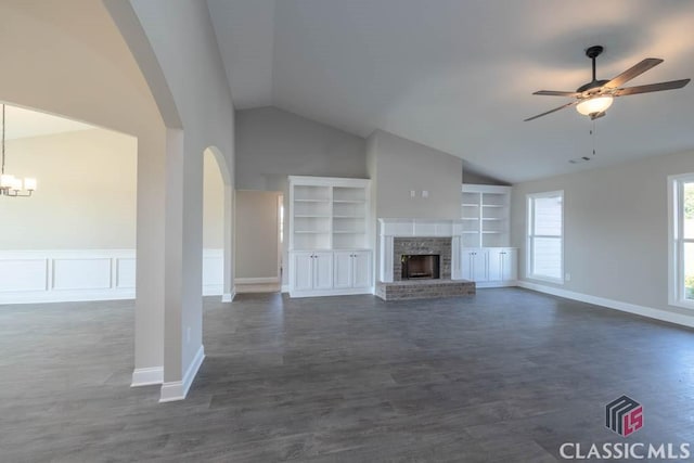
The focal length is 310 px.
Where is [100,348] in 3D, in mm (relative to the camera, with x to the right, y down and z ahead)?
(-2843, 1349, 3629)

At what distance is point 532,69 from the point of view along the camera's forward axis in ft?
12.0

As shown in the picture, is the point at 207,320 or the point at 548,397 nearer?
the point at 548,397

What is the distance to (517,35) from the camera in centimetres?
316

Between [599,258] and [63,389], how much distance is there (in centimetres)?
786

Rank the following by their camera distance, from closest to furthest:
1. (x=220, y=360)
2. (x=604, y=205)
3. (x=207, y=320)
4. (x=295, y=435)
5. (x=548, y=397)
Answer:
(x=295, y=435), (x=548, y=397), (x=220, y=360), (x=207, y=320), (x=604, y=205)

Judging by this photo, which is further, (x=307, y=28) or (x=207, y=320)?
(x=207, y=320)

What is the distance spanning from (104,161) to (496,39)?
6.83 m

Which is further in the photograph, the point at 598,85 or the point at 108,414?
the point at 598,85

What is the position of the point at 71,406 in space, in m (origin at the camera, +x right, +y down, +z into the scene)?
(-2.15, 1.36, 2.46)

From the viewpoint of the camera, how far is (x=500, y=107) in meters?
4.65

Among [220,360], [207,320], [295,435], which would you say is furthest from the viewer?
[207,320]

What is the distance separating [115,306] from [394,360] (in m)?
5.03

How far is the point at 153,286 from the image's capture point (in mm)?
2828

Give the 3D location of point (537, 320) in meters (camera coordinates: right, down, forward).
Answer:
(2.90, 1.36, 4.80)

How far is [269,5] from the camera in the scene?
3.58 meters

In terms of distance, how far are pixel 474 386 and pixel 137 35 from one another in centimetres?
348

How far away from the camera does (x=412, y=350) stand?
359 centimetres

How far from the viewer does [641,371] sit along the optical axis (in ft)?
10.1

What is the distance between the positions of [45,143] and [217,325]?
4.94m

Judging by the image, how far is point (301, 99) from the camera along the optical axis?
603cm

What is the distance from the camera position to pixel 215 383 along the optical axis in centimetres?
282

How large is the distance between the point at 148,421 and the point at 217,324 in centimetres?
232
